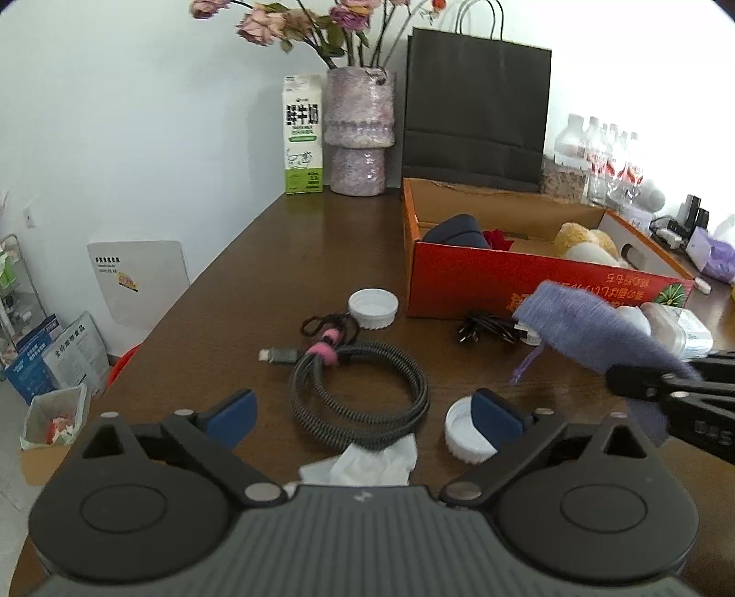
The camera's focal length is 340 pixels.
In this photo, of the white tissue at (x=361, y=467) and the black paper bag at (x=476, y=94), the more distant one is the black paper bag.
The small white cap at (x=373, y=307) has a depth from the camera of 28.5 cm.
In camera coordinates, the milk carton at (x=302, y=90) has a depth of 52.6 cm.
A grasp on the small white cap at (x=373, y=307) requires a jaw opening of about 4.1 cm.
